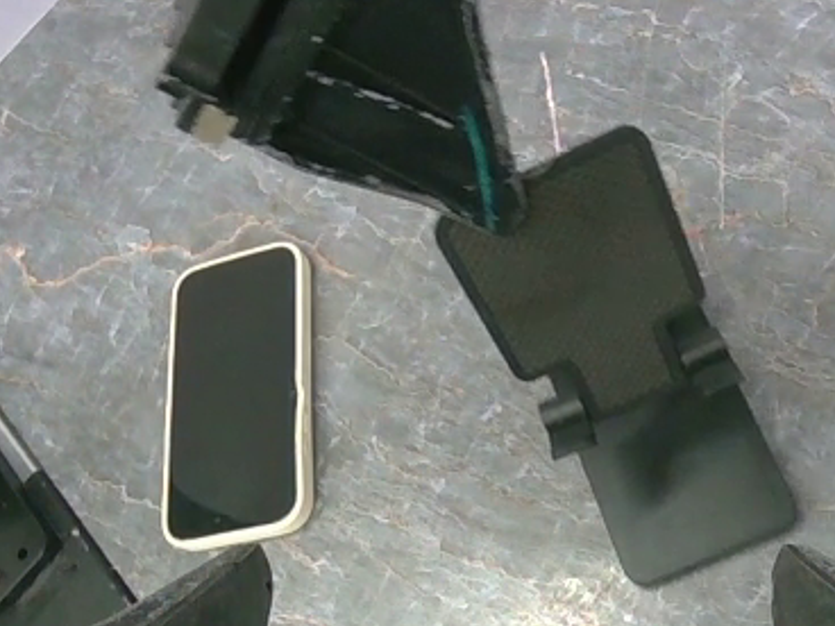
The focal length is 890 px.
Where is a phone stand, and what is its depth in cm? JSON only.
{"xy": [588, 295], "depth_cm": 27.8}
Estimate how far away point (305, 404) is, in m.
0.414
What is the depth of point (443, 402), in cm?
40.2
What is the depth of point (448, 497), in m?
0.386
